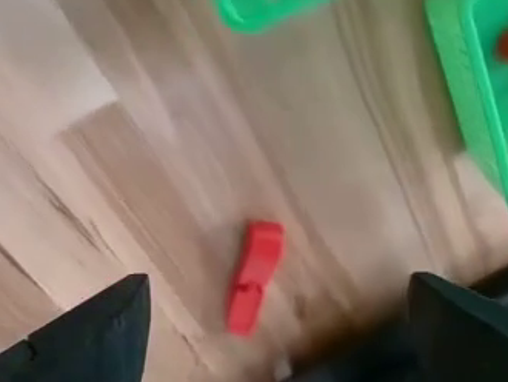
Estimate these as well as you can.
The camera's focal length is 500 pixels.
The remaining forward travel before the fingers are even with the stapler is 0.149m.
The horizontal offset in the image from the tool tip to the stapler is 0.003m left.
